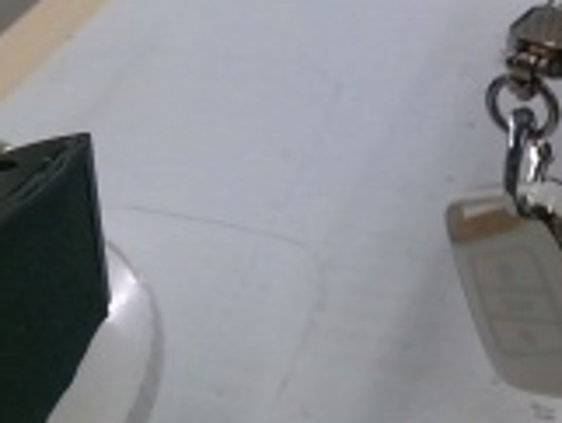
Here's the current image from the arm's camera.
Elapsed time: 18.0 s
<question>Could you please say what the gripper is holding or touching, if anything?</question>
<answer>No gripper can be clearly made out, so I can't see it holding or touching anything.</answer>
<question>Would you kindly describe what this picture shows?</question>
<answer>A pale key fob with a metal ring and clasp lies on a whitish surface at the right, with a dark green object and a round, pale, shiny item at the left.</answer>
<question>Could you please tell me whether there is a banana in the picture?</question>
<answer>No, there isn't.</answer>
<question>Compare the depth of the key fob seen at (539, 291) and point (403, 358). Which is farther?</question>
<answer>point (403, 358)</answer>
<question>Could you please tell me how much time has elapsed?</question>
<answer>18.0 s</answer>
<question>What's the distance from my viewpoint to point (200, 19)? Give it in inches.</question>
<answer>20.1 inches</answer>
